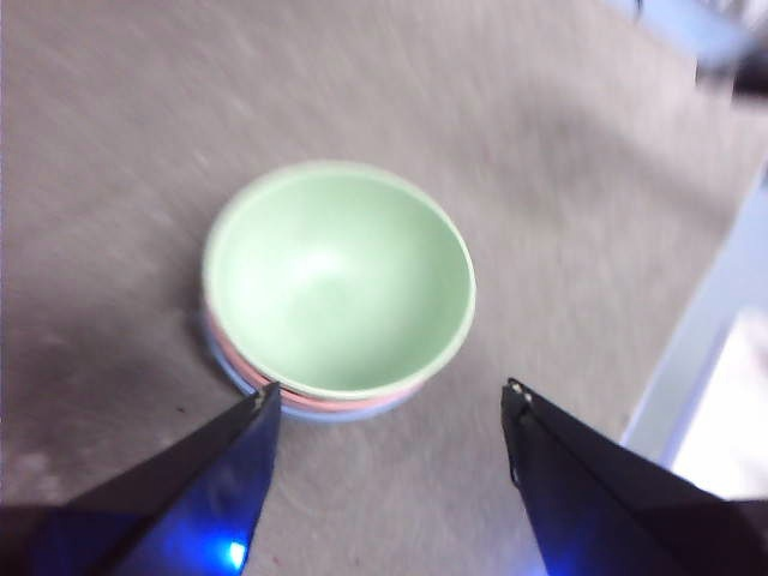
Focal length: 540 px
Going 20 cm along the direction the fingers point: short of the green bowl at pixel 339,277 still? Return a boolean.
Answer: true
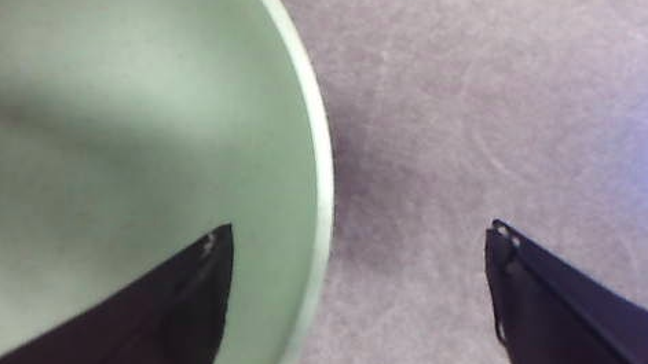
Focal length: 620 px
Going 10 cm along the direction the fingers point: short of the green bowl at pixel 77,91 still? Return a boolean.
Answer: false
